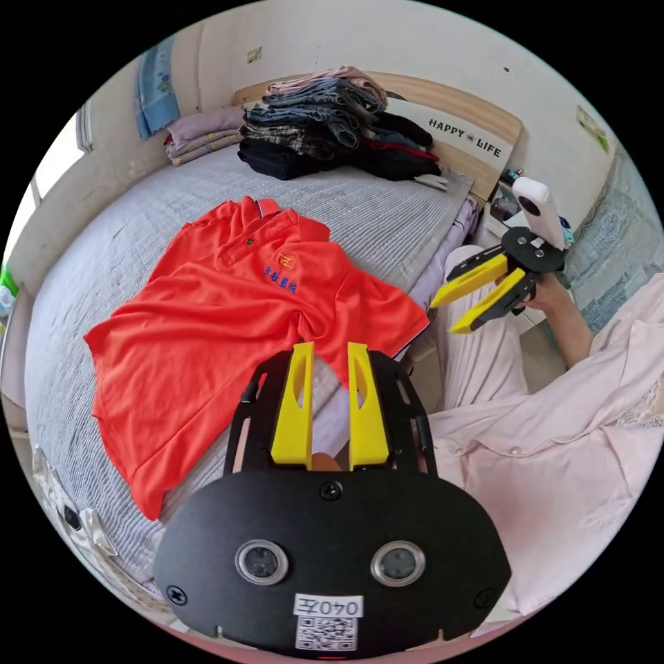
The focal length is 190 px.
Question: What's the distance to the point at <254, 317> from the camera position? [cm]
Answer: ~29.0 cm

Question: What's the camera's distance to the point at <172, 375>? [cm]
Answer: ~23.1 cm

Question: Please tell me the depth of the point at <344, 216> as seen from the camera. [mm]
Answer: ~464 mm

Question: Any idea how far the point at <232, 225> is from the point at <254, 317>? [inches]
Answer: ~11.3 in

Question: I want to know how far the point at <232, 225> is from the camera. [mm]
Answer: ~387 mm

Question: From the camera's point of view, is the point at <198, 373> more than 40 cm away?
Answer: no

